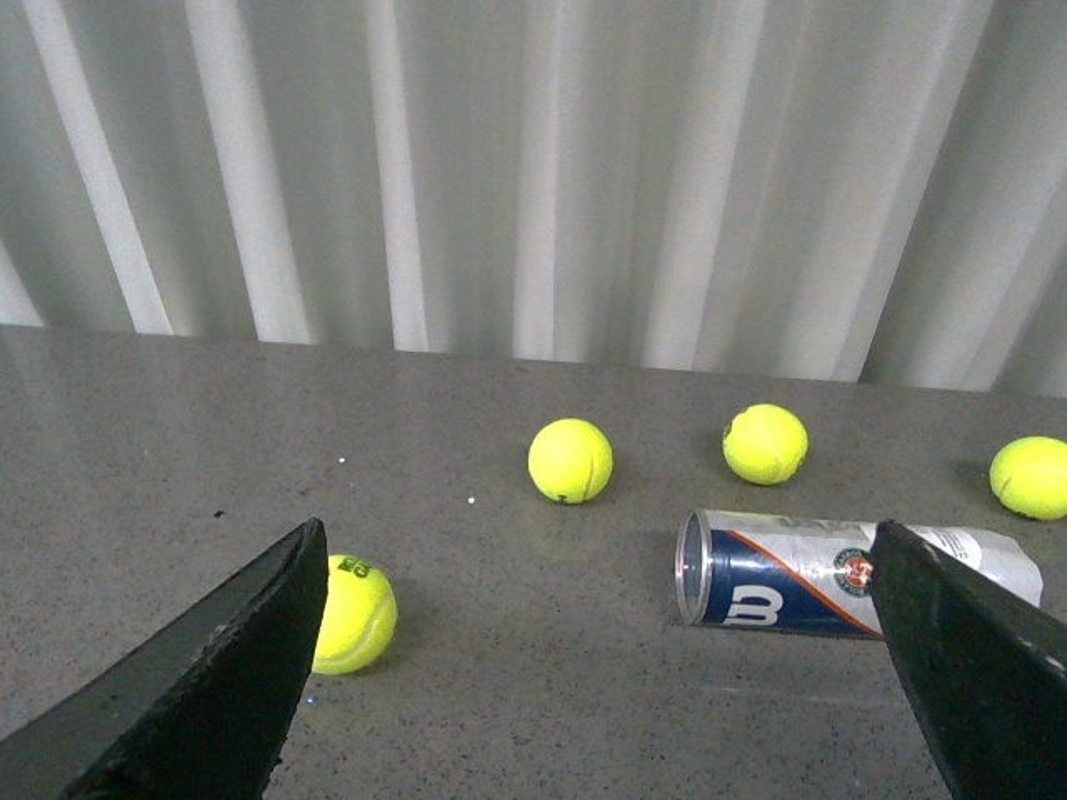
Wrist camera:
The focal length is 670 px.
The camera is 34.1 cm above the table.
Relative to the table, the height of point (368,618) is 4.5 cm.
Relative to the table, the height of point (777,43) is 32.8 cm.
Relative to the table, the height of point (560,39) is 32.0 cm.
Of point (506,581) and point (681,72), point (681,72) is higher.
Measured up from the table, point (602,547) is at 0.0 cm.
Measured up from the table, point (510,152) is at 22.1 cm.
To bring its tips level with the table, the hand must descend 27.1 cm.
